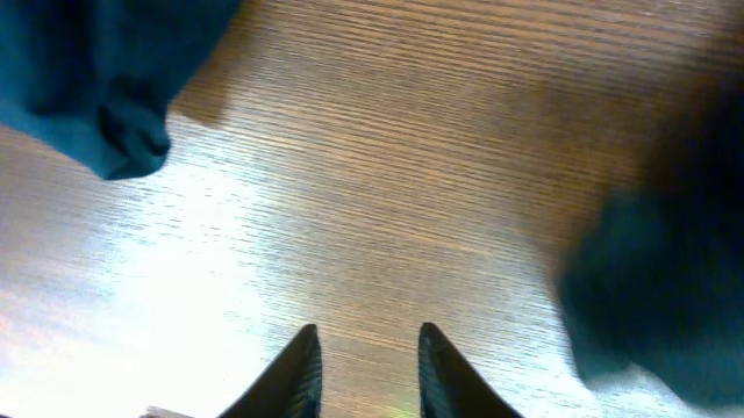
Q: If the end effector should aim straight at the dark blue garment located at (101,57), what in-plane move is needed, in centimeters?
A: Left 7.5cm; up 6.5cm.
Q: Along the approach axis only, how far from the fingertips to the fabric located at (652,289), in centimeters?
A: 4.9cm.
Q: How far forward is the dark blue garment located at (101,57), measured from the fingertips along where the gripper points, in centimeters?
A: 4.1cm.
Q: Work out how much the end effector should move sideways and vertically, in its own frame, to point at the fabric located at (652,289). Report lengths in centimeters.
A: Right 11.2cm; down 2.2cm.
